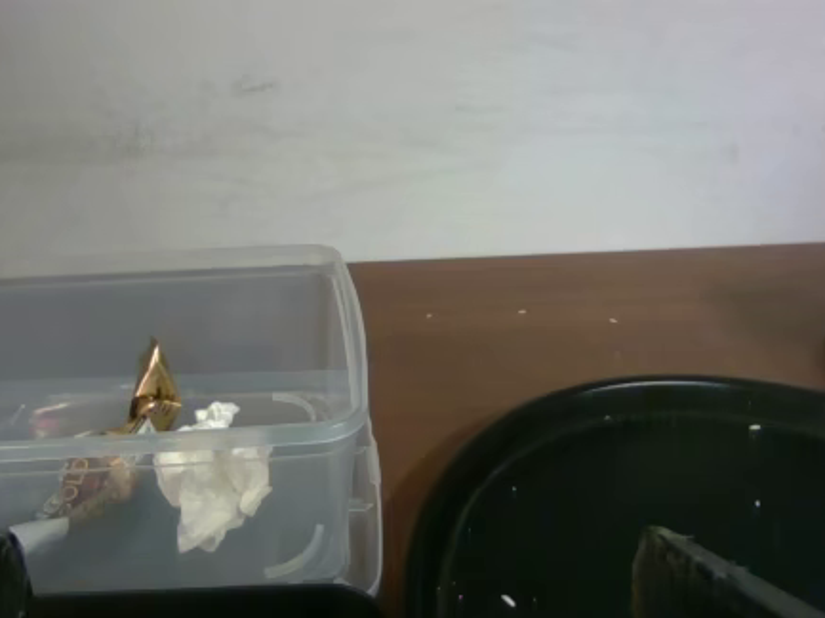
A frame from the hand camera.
For the fingers to line up with the black tray @ (784, 473), the hand should shift 0.25 m right.
In the gripper's forward direction, the gap from the tips to the black tray @ (784, 473) measures 0.21 m.
To line the gripper up with the gold wrapper @ (153, 399), it needs to move 0.11 m left.
